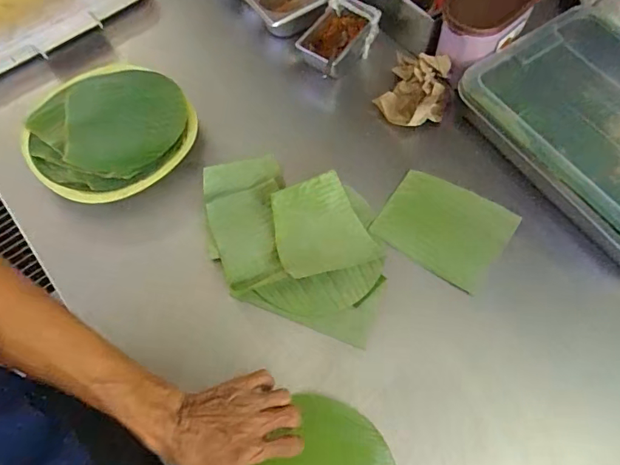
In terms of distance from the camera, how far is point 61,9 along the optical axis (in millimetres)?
838

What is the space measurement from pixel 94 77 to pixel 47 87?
8.3 cm

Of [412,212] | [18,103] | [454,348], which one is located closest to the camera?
[454,348]

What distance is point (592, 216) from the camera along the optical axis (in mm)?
606

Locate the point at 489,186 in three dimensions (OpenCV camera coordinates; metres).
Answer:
(0.274, -0.070, 0.688)

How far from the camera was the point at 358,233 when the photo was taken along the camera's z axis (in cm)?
62.5

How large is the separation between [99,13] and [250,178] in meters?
0.467

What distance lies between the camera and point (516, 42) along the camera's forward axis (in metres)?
0.694

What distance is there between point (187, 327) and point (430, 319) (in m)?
0.312

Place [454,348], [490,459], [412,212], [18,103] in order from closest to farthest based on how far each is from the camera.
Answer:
[490,459] → [454,348] → [412,212] → [18,103]

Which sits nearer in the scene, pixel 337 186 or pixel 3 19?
pixel 337 186

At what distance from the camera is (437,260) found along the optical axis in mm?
616

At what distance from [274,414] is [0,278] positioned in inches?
10.90

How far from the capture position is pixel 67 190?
0.648 m

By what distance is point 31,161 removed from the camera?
66.6 cm

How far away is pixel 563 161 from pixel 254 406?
1.704 ft

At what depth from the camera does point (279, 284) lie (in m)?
0.597

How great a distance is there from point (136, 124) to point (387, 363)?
1.662 feet

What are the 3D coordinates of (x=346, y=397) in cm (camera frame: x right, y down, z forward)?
(4.4, 19.8, 54.6)

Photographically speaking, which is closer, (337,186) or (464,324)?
(464,324)

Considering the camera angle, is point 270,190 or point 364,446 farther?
point 270,190

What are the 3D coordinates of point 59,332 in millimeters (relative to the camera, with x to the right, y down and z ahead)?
(-218, 87, 404)

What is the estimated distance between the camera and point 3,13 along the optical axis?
33.19 inches
